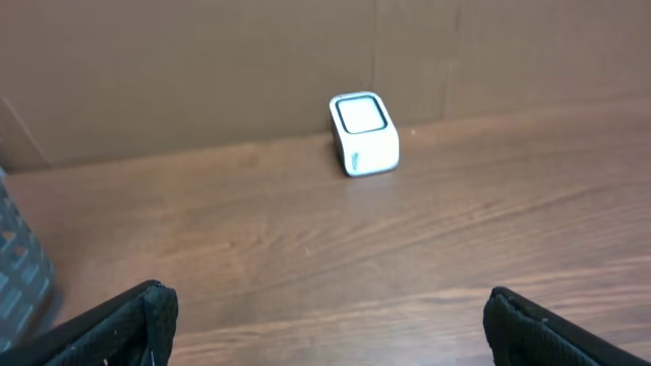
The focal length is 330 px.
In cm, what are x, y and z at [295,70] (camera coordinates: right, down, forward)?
(-5.6, -20.1, 58.5)

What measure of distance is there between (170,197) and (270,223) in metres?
0.182

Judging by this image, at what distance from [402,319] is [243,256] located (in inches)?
8.10

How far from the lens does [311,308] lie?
1.173 feet

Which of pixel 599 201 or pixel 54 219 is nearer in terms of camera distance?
pixel 599 201

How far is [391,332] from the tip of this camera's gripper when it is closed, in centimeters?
27.1

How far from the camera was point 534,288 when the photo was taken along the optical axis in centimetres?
35.9

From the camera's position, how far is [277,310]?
14.09 inches

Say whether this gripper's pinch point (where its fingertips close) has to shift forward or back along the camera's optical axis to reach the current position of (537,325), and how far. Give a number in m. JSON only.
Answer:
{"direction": "back", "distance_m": 0.023}

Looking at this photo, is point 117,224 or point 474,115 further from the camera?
point 474,115

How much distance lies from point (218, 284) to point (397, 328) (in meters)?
0.209

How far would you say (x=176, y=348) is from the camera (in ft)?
1.088

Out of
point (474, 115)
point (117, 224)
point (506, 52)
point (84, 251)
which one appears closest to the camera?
point (84, 251)

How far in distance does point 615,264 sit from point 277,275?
39.2 cm

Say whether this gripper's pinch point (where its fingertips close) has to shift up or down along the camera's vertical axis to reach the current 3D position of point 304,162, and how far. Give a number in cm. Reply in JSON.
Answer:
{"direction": "up", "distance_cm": 7.2}

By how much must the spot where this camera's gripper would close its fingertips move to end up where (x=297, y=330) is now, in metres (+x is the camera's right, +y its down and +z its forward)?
(-0.030, 0.117, 0.244)

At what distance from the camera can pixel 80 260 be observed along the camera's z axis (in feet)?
1.412

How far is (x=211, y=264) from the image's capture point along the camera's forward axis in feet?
1.353

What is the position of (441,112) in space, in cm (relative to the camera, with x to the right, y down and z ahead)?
(23.2, -14.5, 66.6)

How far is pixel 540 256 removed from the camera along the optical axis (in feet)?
1.280

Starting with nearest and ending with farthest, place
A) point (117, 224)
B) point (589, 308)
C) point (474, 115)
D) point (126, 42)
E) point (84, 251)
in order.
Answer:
point (589, 308) → point (84, 251) → point (117, 224) → point (126, 42) → point (474, 115)

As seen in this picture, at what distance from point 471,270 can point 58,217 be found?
594 millimetres

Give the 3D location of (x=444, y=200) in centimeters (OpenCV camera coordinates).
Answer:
(16.8, 2.4, 47.6)

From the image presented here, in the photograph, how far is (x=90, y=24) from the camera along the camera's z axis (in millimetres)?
510

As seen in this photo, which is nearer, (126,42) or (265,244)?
(265,244)

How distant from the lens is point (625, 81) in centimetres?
67.2

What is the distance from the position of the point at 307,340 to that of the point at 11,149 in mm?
696
